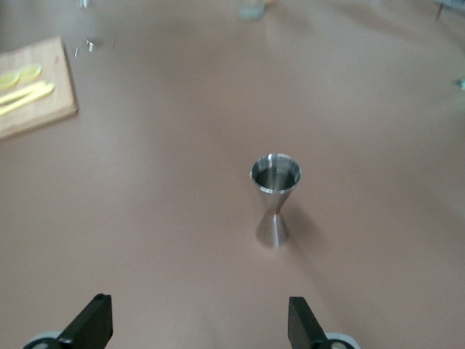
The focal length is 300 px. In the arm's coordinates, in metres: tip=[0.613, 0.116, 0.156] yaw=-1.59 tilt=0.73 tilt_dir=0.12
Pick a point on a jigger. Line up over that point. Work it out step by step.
Jigger: at (275, 174)
Spot straight below the gripper: (232, 347)
Error right in the image ≈ 0.061 m
Error up in the image ≈ 0.157 m
Image right, in the arm's axes = (cos(yaw), sin(yaw)) = (cos(-1.59), sin(-1.59)) = (-0.019, -1.000)
Image up, in the arm's axes = (-sin(yaw), cos(yaw)) = (1.000, -0.019)
Move = error right · image right + error up · image up = 0.061 · (-0.019, -1.000) + 0.157 · (1.000, -0.019) = (0.156, -0.064) m
Goal = tip + move = (0.613, 0.116) + (0.156, -0.064) = (0.769, 0.052) m
Length of the move = √(0.156² + (-0.064)²) = 0.169 m
Lined up already (within 0.02 m)? 0.169 ≥ 0.02, so no
